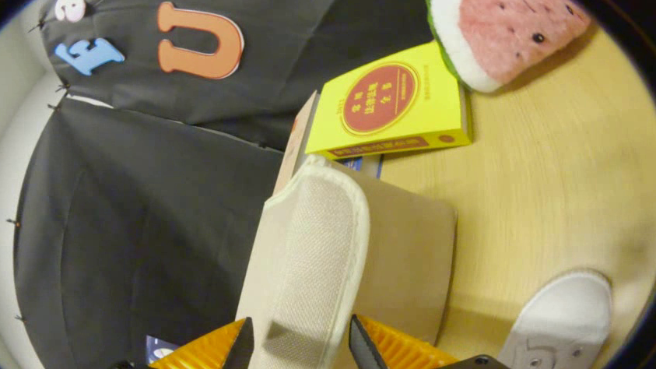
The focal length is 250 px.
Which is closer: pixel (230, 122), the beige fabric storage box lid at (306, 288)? the beige fabric storage box lid at (306, 288)
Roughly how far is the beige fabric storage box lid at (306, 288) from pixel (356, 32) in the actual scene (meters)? around 0.561 meters
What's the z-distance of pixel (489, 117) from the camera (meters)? around 0.233 meters
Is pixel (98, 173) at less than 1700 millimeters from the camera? yep
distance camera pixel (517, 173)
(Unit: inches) around 7.1 inches
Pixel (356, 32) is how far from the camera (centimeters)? around 45.0 centimeters
